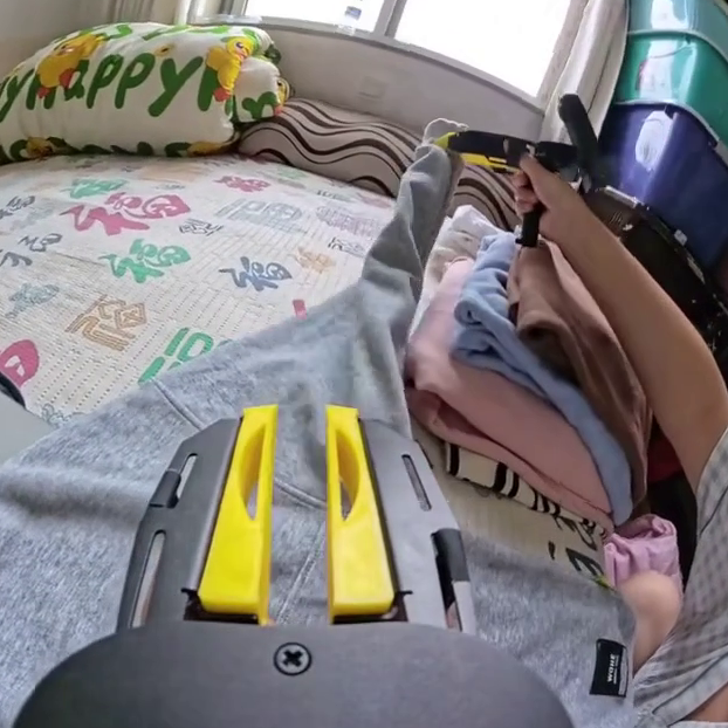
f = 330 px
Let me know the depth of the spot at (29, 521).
Roughly 0.120m from the viewpoint.

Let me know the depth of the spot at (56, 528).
Roughly 0.128m from the viewpoint.

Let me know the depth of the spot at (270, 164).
Roughly 0.942m from the viewpoint.

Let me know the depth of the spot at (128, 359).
Roughly 0.259m from the viewpoint.

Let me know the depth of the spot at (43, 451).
Roughly 0.153m from the viewpoint.

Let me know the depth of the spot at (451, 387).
Roughly 0.309m from the viewpoint.

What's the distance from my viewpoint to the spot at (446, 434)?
The depth is 0.310m.

